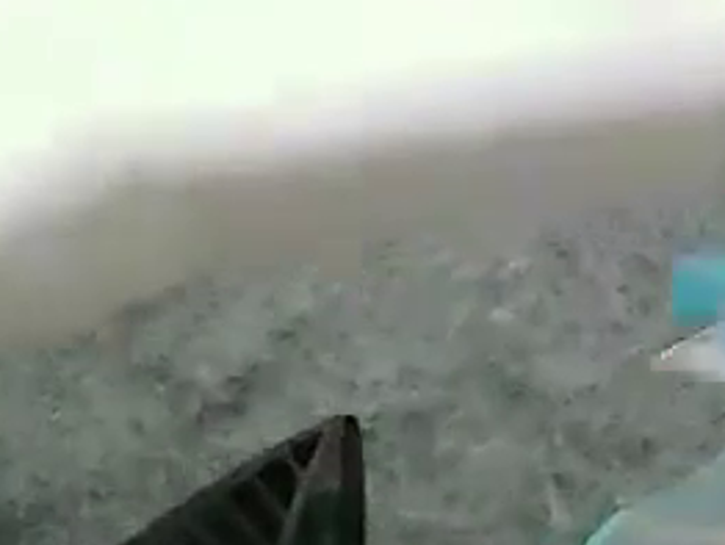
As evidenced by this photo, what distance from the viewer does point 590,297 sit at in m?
0.39

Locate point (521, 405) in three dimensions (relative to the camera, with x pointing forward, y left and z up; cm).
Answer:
(37.1, -4.7, -4.0)

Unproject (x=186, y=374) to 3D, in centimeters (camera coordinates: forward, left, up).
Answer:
(34.9, 4.8, -2.8)

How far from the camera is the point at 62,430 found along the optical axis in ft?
1.10

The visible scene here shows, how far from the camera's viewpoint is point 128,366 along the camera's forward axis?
34.6 cm

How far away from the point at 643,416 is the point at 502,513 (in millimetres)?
58

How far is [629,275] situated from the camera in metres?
0.40

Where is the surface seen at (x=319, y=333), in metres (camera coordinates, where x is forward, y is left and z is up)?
(0.363, 0.012, -0.018)

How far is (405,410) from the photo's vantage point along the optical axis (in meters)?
0.36

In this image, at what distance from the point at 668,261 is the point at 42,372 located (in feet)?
0.65

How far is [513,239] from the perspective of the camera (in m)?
0.39

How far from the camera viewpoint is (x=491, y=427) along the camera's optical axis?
1.200 ft

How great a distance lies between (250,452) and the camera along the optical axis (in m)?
0.35

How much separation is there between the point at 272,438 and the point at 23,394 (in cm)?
6.6

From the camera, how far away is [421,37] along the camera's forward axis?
0.08 m
